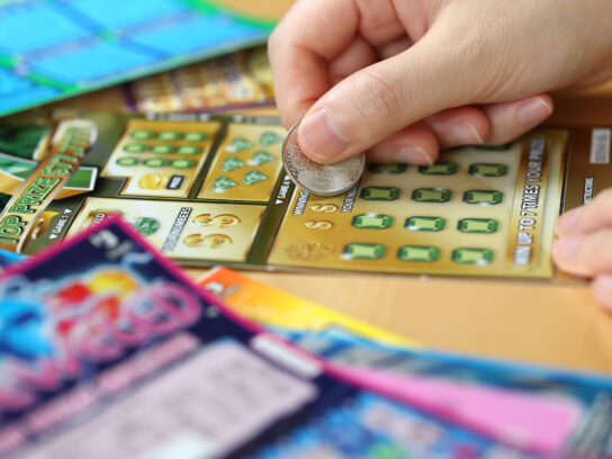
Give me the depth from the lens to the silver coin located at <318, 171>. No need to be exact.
Depth: 0.35 metres.
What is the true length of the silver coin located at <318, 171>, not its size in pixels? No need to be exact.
My estimate is 0.02 metres.
